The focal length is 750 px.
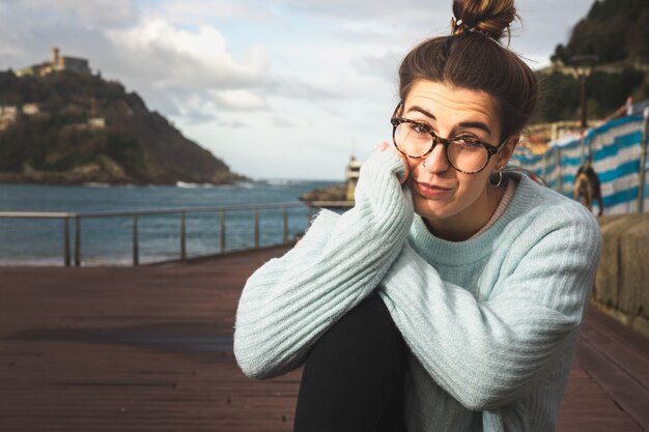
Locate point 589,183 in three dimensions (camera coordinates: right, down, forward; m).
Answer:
(2.27, -0.28, 6.40)

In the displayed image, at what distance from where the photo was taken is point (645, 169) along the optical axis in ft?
16.2

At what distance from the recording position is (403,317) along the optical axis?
1.27 m

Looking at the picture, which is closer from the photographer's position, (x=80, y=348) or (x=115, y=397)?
(x=115, y=397)

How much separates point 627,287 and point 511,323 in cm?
307

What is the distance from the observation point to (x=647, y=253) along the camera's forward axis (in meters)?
3.53

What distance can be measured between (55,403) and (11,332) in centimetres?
153

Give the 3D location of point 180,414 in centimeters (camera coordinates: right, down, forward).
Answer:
(-49, 68, 254)

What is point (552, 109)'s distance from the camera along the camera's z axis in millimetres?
1771

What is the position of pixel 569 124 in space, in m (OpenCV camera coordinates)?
(11.62, -4.32, 35.41)

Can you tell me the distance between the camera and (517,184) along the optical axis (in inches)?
61.5

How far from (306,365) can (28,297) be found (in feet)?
14.9

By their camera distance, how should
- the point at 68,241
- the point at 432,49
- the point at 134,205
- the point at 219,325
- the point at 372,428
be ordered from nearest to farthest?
1. the point at 372,428
2. the point at 432,49
3. the point at 219,325
4. the point at 68,241
5. the point at 134,205

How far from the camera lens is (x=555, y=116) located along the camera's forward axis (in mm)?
1886

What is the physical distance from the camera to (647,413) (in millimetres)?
2529

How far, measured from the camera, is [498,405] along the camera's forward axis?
1.30m

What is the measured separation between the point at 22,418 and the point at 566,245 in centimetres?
193

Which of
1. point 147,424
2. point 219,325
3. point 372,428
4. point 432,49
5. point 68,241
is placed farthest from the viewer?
point 68,241

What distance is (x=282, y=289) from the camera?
4.39 ft

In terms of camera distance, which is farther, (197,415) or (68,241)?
(68,241)

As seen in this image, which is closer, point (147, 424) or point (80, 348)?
point (147, 424)

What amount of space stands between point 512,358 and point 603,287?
3607 millimetres

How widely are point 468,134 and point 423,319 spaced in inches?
14.8
